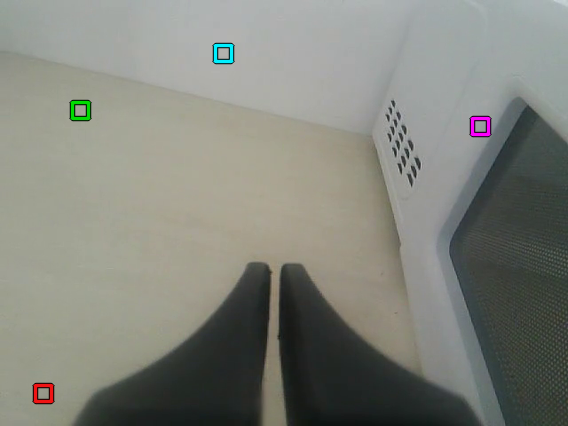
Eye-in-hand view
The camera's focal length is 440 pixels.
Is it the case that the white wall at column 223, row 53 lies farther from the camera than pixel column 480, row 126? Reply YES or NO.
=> YES
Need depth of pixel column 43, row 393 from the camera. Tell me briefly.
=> The camera is 262 millimetres from pixel column 43, row 393.
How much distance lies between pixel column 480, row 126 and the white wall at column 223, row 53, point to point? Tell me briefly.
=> Looks like 394 millimetres.
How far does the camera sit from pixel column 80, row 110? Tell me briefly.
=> I'd say 550 millimetres.
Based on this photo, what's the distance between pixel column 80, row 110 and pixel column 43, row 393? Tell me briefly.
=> That's roughly 380 millimetres.
